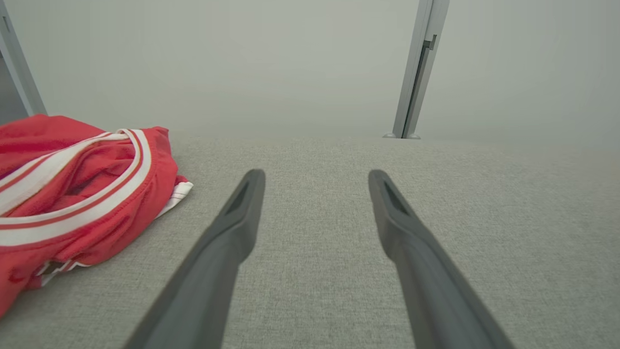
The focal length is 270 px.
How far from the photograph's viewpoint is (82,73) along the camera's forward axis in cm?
70.8

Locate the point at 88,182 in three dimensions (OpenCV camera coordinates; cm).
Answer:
(-19.4, 0.7, 24.5)

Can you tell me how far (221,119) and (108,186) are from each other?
1.830 ft

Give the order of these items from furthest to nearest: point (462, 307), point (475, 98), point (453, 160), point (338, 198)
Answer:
point (475, 98)
point (453, 160)
point (338, 198)
point (462, 307)

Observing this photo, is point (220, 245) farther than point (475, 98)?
No

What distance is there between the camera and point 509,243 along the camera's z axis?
0.252m

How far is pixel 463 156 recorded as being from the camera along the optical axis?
0.391m

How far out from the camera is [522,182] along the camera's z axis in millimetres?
336

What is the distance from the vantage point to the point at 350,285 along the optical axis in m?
0.220

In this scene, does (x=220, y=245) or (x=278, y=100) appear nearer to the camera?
(x=220, y=245)

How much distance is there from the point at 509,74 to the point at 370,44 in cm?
37.4

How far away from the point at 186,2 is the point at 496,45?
2.424ft

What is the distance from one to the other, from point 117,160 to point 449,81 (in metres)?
0.720

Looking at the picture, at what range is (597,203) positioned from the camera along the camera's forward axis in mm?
302

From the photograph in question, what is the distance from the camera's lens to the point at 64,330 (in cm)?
19.2

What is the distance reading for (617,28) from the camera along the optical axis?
571 millimetres

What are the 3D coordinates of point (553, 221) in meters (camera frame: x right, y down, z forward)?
(0.261, 0.051, 0.277)

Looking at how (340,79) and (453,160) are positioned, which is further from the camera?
(340,79)

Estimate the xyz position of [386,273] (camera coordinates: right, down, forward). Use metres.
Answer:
(0.063, 0.082, 0.228)

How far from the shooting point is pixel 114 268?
0.759 feet

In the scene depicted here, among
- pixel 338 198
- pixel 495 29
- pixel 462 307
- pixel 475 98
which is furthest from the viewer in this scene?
pixel 475 98

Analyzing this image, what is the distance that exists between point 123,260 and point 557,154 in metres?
0.592

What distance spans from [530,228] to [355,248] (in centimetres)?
18.7
